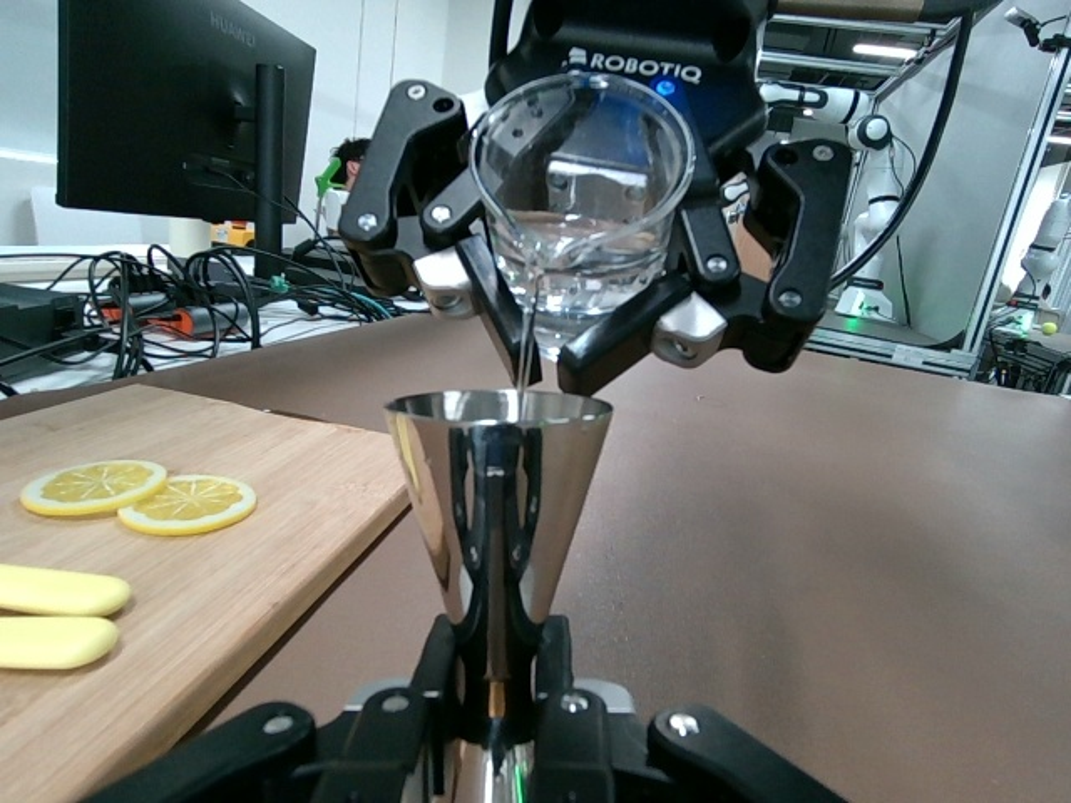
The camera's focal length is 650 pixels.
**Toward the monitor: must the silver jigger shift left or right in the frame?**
Left.

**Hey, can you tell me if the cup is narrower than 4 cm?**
No.

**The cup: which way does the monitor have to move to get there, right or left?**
Right.

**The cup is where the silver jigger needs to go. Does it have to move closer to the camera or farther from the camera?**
Farther.

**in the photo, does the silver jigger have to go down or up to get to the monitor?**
Up.

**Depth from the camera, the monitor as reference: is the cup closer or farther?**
Closer.

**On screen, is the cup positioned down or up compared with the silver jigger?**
Up.

